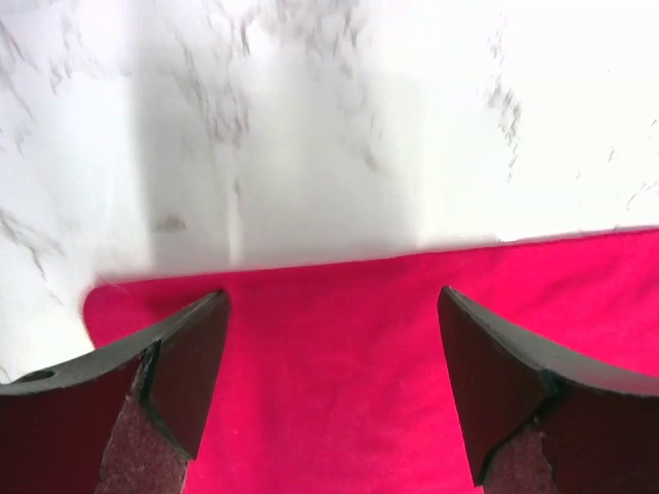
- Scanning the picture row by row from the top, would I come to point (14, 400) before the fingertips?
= no
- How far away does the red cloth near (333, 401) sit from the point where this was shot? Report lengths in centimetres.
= 17.4
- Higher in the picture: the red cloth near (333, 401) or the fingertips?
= the fingertips
